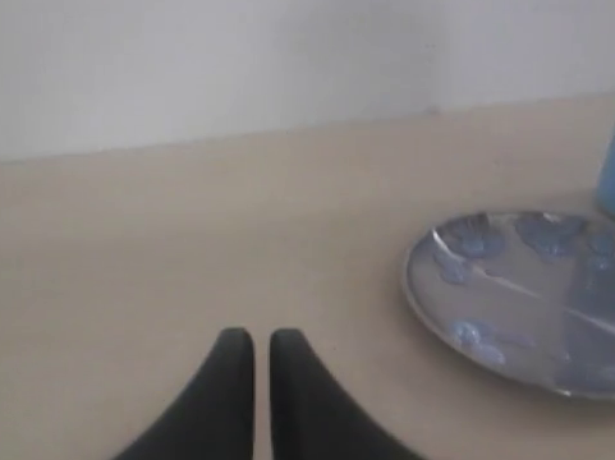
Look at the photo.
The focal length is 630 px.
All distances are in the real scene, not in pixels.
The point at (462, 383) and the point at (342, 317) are 8.8 centimetres apart.
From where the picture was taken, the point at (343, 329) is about 41.1 centimetres away.
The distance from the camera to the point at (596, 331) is 40.4 centimetres.
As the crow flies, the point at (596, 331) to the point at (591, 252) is 8.9 centimetres.
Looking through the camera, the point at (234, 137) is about 69.6 centimetres away.
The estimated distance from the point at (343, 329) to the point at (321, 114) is 36.4 centimetres.
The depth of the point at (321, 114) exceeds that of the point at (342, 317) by 29.7 centimetres.
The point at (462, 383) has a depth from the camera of 37.0 centimetres.
